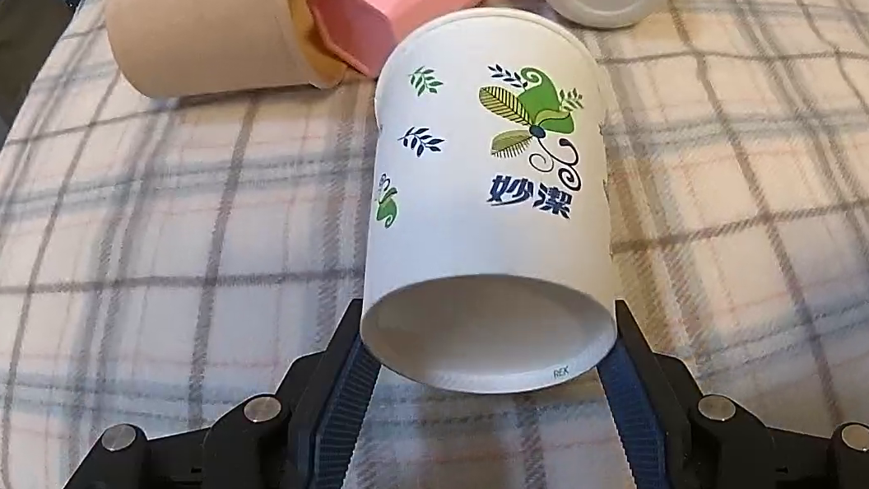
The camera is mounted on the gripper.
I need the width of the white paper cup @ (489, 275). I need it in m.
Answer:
0.050 m.
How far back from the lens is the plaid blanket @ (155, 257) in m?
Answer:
0.163 m.
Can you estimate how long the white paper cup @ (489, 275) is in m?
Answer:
0.093 m.
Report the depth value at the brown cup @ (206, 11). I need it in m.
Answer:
0.156 m.
